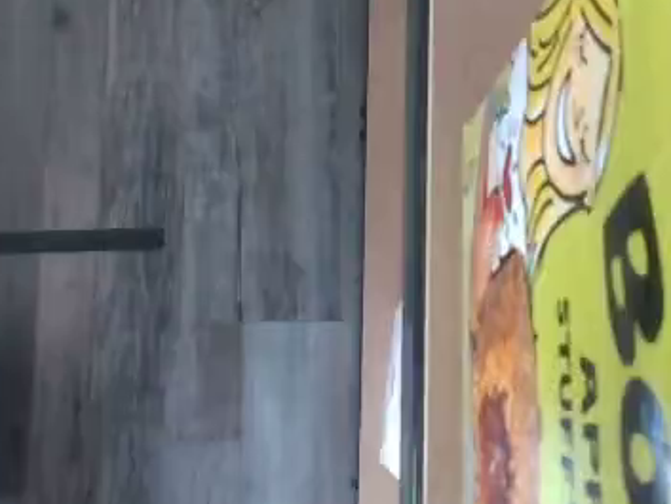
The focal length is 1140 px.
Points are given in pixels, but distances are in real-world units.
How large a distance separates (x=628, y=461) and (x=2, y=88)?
3.119 feet

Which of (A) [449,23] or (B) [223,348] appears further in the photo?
(B) [223,348]

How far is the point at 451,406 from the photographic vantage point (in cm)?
25.9

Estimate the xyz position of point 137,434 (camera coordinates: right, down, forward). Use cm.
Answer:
(-16.3, 15.1, 97.1)

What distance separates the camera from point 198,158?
1.01m

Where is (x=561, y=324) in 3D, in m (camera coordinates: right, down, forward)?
(0.033, 0.011, 0.166)

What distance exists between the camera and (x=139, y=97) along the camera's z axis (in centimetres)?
101.4

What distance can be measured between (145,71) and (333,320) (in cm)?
27.5

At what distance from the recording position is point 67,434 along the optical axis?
0.97 meters

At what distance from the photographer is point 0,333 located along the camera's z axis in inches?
38.71

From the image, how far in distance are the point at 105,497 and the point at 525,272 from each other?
0.83 metres

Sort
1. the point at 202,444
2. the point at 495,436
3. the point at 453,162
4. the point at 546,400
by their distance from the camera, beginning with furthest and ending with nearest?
the point at 202,444
the point at 453,162
the point at 495,436
the point at 546,400

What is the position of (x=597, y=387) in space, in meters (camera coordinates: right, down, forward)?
(0.034, 0.018, 0.148)

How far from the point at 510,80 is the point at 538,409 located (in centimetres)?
6.4

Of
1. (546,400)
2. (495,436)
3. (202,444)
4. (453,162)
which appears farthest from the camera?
(202,444)

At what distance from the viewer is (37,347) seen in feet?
3.22

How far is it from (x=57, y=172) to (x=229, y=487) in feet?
1.00

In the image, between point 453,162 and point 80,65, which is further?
point 80,65

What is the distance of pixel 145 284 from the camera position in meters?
0.99

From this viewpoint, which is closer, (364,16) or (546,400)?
(546,400)

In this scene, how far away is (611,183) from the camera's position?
144 millimetres

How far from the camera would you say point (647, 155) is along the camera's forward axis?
130mm

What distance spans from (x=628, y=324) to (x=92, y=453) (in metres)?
0.88
